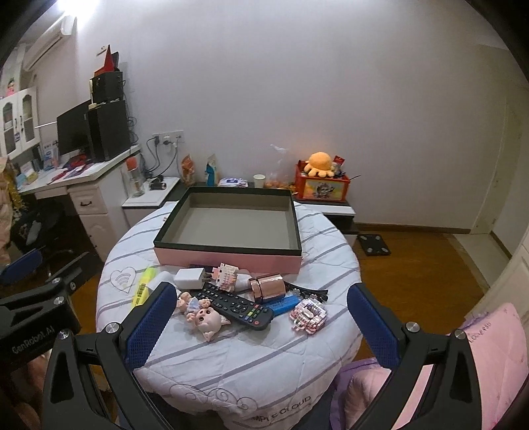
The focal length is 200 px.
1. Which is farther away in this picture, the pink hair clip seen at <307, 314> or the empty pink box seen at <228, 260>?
empty pink box
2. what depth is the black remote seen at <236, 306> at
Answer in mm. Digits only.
290
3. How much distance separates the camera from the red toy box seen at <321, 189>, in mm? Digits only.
1189
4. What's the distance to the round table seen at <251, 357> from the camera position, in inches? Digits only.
9.6
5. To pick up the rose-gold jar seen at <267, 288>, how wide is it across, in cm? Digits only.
5.0
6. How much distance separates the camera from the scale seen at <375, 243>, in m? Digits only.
1.503
